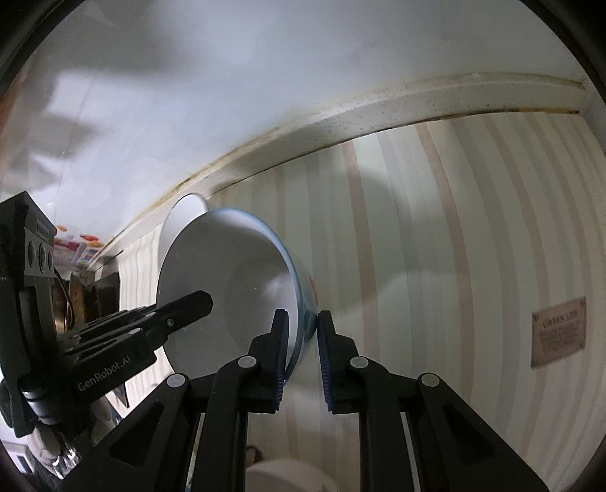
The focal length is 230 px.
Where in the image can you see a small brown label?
[558, 333]

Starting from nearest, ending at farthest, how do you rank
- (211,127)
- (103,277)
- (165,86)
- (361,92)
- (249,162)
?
(165,86), (361,92), (211,127), (249,162), (103,277)

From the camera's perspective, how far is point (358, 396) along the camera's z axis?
6.4cm

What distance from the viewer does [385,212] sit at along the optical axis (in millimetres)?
195

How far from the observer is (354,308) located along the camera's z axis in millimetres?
195

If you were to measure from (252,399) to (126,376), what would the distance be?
3.43 inches

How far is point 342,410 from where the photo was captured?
6.3cm

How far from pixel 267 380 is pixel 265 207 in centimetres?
22.0

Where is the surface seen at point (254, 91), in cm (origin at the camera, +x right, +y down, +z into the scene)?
(-4.6, -15.5, 17.4)

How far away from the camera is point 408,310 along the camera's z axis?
0.17 m

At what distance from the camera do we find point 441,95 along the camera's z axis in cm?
15.6

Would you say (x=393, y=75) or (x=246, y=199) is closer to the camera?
(x=393, y=75)

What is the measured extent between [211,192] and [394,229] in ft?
0.84

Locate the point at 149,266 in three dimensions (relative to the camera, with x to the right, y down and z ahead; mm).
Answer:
(-310, 16, 399)

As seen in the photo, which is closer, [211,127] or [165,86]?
[165,86]

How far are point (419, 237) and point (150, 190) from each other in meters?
0.38

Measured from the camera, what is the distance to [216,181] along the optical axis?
0.29m

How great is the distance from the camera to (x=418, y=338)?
0.17m
